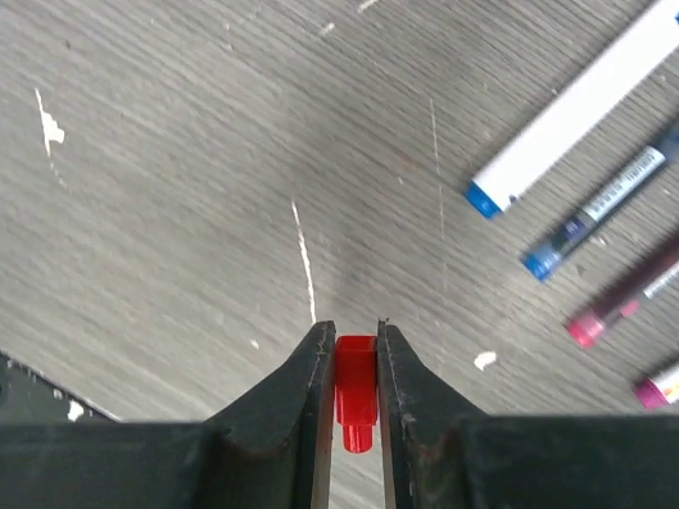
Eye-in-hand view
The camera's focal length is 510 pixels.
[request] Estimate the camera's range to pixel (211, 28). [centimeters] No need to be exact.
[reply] 18 centimeters
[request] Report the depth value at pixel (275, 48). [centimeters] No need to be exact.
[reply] 18 centimeters
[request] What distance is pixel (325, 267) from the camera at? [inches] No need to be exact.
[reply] 8 inches
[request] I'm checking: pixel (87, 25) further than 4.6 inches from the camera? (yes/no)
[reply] yes
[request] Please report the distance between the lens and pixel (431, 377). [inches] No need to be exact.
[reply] 4 inches
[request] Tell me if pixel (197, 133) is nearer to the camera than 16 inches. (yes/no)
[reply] yes
